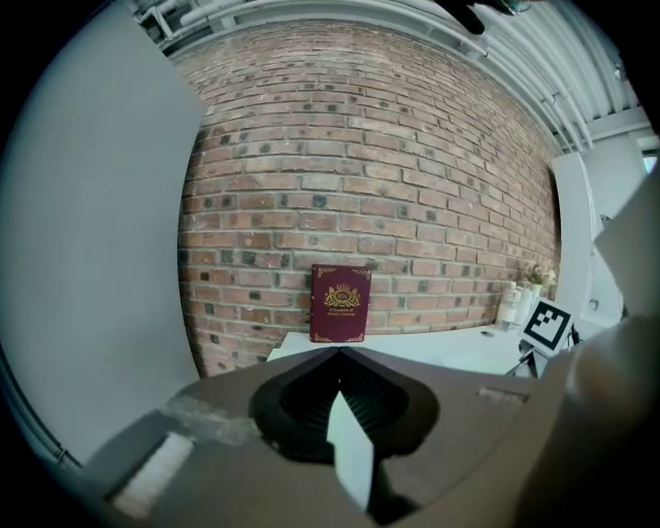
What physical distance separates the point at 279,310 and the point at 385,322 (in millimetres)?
333

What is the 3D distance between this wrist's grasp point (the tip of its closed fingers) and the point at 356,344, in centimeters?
35.2

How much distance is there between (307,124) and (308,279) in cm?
49.7

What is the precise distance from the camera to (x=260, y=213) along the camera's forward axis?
1.369 feet

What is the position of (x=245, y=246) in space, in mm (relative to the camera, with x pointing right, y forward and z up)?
(-260, 425, 58)

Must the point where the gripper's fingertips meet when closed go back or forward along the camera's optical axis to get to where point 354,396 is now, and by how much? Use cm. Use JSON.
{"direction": "back", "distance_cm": 2.8}

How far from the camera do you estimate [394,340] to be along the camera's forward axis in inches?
17.15

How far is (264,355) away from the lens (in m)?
0.46

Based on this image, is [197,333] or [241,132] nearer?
[241,132]

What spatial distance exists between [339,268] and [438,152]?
55.1cm

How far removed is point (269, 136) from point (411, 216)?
0.52 m

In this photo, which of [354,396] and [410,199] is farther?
[410,199]

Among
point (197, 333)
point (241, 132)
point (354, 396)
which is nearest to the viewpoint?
point (354, 396)

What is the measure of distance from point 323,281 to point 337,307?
83mm

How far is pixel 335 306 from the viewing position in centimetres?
40.5

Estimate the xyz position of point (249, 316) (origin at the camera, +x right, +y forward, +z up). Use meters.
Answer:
(-0.267, 0.446, -0.158)

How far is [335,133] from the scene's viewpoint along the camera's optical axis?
0.40 m

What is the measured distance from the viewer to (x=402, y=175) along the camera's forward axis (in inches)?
16.70

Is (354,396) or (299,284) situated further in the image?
(299,284)

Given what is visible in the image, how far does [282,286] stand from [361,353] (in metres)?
0.39

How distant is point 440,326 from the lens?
1.598ft

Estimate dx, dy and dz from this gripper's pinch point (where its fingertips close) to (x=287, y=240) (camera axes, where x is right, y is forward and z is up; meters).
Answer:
(-0.140, 0.320, 0.127)

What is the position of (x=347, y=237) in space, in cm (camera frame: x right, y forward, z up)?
(3.9, 43.7, 8.2)

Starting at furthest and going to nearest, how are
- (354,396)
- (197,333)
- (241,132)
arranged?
(197,333), (241,132), (354,396)

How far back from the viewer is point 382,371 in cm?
6.7

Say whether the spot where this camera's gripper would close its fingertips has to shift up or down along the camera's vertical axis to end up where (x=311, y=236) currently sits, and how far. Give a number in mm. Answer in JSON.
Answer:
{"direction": "up", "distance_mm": 138}

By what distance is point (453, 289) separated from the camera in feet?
1.56
